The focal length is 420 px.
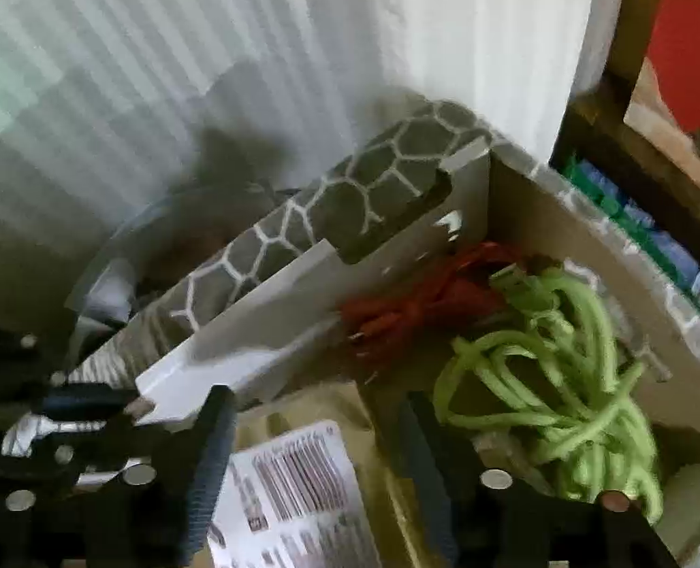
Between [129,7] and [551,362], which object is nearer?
[551,362]

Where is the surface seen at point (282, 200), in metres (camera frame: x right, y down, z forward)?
(-0.082, -0.104, 0.509)

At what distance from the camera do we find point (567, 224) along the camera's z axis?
13.8 cm

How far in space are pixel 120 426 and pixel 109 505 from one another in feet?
0.288

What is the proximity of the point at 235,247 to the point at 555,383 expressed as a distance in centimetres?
16.9

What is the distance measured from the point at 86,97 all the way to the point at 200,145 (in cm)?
13.1

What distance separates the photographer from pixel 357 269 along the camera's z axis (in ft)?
0.481

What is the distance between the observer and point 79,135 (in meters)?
0.320

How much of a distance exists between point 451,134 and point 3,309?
1.886ft

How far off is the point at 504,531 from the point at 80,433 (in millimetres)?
138

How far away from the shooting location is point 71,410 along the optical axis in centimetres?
12.9

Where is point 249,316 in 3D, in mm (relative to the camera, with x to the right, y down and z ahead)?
(-33, 11, 136)

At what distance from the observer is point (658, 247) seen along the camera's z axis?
0.485 meters

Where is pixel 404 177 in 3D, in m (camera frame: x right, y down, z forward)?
(0.030, -0.057, 0.219)

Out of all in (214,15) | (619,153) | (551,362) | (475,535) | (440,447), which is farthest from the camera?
(619,153)

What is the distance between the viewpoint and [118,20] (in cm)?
23.9

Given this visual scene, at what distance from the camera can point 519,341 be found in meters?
0.135

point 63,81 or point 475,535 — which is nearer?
point 475,535

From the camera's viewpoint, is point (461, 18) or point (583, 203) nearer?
point (583, 203)

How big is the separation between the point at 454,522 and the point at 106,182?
0.446m

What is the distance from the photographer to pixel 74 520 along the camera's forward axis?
0.189 feet

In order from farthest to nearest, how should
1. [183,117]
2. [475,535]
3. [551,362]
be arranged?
[183,117] > [551,362] > [475,535]

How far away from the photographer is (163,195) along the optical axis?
437 mm
